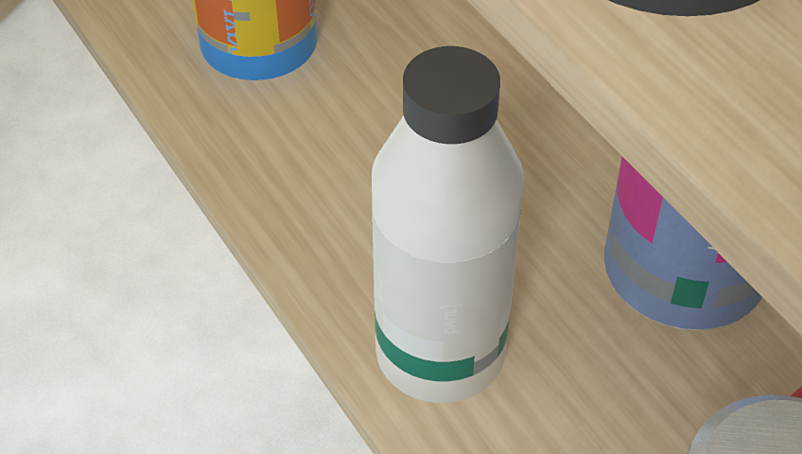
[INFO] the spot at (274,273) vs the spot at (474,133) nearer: The spot at (474,133)
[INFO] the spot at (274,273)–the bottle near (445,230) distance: 13.6 centimetres
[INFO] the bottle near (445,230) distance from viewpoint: 43.3 centimetres
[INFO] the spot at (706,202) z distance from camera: 24.0 centimetres
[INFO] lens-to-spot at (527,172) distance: 58.6 centimetres
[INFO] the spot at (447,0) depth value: 65.7 centimetres
